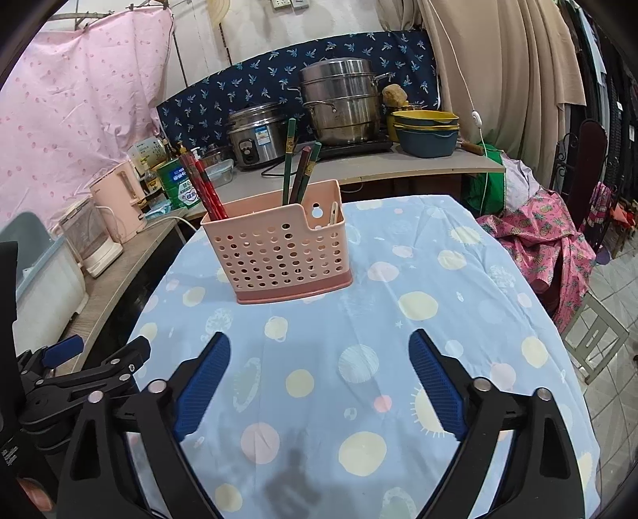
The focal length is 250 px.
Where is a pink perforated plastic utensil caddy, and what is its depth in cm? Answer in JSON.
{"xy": [279, 255], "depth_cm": 32.6}
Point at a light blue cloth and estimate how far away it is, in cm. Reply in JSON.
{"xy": [399, 359], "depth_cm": 25.6}
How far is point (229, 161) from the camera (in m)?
0.90
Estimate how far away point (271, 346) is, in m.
0.30
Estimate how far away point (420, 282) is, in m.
0.34
